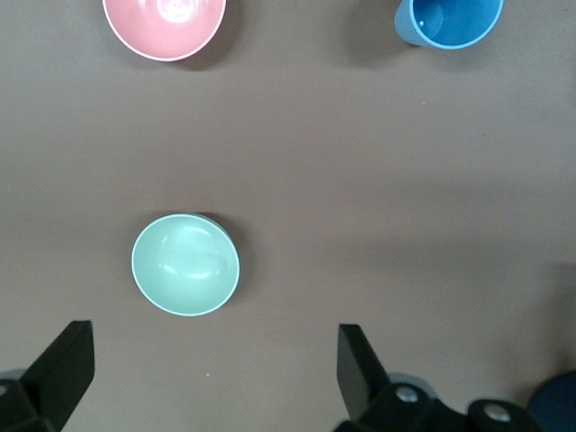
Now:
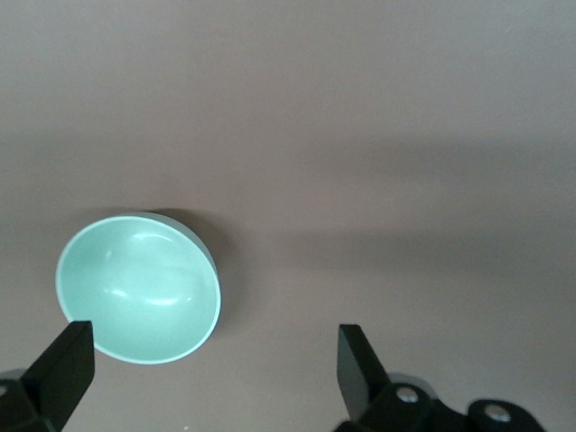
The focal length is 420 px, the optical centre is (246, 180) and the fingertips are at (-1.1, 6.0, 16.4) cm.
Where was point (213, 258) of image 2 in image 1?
[234, 248]
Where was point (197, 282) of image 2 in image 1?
[222, 264]
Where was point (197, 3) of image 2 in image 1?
[229, 81]
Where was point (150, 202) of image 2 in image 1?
[193, 208]
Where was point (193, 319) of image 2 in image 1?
[218, 287]
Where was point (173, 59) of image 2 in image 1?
[213, 115]
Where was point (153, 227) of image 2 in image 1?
[195, 224]
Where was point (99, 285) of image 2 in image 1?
[156, 262]
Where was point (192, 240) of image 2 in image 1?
[223, 232]
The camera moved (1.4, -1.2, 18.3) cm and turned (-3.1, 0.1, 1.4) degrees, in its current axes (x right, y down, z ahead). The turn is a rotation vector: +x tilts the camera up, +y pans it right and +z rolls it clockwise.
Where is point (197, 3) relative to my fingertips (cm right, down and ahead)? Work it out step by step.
Match in image 1: (229, 81)
Lens distortion: small
Without the rotation = (229, 81) rotated by (3.1, -0.1, -1.4) degrees = (225, 57)
Shift in y = 57 - 3 = 54 px
Pixels from centre = 57 - 180 = -123 px
Depth = (focal length * move down - pixels from centre * move ahead) / shift = (420 * (-1.2) - (-123) * 18.3) / 54 = (-504 - (-2250.9)) / 54 = 1746.9 / 54 = 32.4 cm
Right of the camera ~ -3.9 cm
Down from the camera ~ -13.8 cm
Offset = (right, down, depth) - fingertips = (-3.9, -13.8, 32.4) - (-1.1, 6.0, 16.4) = (-2.8, -19.8, 16.0) cm
Between the fingers? no
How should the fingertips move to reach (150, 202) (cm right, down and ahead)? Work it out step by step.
Match in image 1: (193, 208)
Lens distortion: small
Without the rotation = (193, 208) rotated by (3.1, -0.1, -1.4) degrees = (193, 187)
Shift in x = 193 - 150 = 43 px
Pixels from centre = 193 - 246 = -53 px
Depth = (focal length * move right - pixels from centre * move ahead) / shift = (420 * 1.4 - (-53) * 18.3) / 43 = (588 - (-969.9)) / 43 = 1557.9 / 43 = 36.2 cm
Right of the camera = (x - centre x) * depth / focal length = (150 - 246) * 36.2 / 420 = -8.3 cm
Down from the camera = (y - centre y) * depth / focal length = (202 - 180) * 36.2 / 420 = 1.9 cm
Offset = (right, down, depth) - fingertips = (-8.3, 1.9, 36.2) - (-1.1, 6.0, 16.4) = (-7.2, -4.1, 19.8) cm
Between the fingers? no
